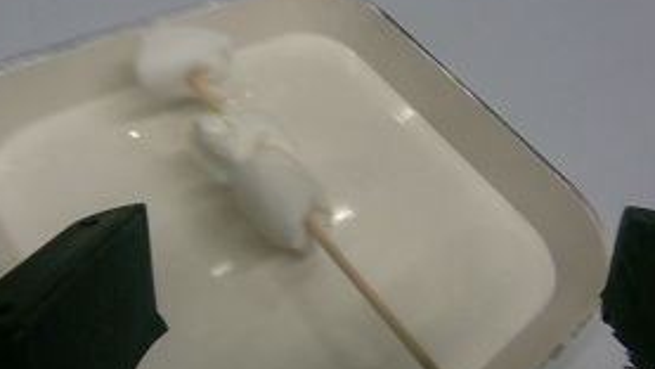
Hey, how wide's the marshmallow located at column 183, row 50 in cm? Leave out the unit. 2.7
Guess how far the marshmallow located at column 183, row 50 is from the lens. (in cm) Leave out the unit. 15.0
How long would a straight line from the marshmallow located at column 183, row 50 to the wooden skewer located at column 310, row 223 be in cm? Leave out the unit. 6.4
